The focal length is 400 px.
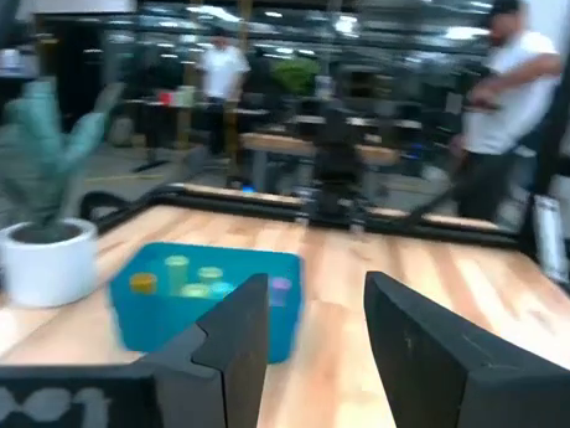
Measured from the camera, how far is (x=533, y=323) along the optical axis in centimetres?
51.1

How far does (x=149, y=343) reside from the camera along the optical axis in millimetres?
360

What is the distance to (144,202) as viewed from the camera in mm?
790

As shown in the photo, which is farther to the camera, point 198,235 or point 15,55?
point 15,55

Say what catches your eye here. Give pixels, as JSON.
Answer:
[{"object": "basket", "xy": [201, 309]}]

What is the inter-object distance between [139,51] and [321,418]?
4.623 meters

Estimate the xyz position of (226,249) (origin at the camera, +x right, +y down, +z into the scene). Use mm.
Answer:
(-66, 41, 452)

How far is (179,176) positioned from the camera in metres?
3.792

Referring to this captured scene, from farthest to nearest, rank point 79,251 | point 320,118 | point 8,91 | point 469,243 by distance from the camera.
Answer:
point 8,91 > point 469,243 > point 320,118 > point 79,251

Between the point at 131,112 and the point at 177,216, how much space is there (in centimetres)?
423.2

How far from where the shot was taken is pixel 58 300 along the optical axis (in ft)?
1.465

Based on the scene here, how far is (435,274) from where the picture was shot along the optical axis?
627 mm

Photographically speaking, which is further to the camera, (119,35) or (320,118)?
(119,35)

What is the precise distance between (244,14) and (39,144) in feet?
13.464

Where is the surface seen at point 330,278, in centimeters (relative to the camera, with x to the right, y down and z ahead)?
(6.6, 9.4, 58.2)

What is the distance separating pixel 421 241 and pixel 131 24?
4409mm

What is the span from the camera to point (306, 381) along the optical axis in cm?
37.1

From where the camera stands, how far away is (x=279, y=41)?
4.021 m
